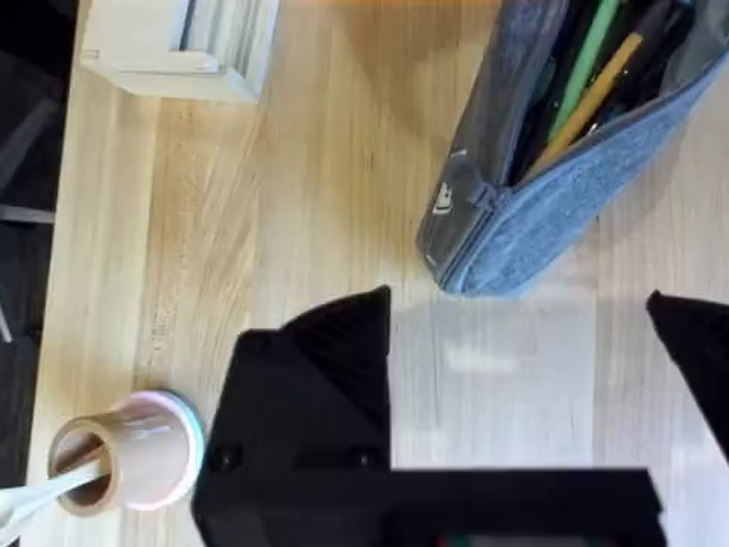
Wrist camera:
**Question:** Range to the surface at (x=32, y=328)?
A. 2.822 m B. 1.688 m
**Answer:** B

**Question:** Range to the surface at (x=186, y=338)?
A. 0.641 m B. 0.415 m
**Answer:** B

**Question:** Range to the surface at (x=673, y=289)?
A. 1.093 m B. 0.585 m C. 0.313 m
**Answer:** C

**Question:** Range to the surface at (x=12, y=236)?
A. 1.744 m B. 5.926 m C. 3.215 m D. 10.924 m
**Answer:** A

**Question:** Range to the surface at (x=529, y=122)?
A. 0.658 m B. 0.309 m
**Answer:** B

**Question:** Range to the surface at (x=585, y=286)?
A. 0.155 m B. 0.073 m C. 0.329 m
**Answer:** C

